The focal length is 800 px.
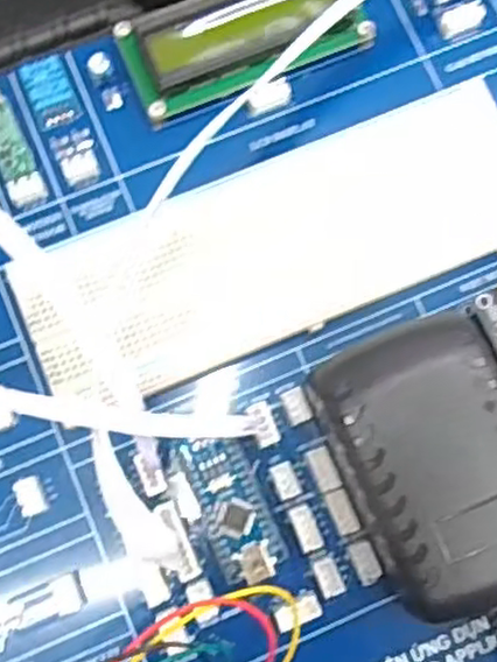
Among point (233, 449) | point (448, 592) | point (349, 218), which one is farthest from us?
point (349, 218)

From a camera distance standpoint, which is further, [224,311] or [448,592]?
[224,311]

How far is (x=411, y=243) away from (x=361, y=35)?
0.235 ft

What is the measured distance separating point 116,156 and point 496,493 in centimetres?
15.7

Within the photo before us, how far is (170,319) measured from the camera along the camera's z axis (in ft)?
0.824

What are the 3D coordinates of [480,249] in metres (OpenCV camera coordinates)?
(0.075, -0.026, 0.258)

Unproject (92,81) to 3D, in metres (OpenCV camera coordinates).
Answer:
(-0.052, -0.084, 0.263)

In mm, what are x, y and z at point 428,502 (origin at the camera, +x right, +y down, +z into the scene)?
(48, 45, 212)

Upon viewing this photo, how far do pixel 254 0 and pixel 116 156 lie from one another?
2.70 inches

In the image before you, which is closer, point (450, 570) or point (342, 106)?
point (450, 570)

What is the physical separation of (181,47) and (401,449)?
0.470 feet

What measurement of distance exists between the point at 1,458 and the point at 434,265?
0.494 feet

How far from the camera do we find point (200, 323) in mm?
254

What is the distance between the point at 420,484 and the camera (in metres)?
0.212

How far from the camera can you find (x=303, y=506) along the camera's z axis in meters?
0.241

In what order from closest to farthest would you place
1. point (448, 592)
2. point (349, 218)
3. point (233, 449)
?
1. point (448, 592)
2. point (233, 449)
3. point (349, 218)

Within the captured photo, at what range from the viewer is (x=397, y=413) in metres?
0.215

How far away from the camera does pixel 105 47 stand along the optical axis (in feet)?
0.871

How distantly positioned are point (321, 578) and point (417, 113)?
0.491 feet

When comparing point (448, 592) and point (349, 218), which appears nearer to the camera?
point (448, 592)

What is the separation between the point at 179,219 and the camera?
250 mm

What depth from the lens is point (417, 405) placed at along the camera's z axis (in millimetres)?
215

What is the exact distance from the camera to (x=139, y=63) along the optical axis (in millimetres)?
260
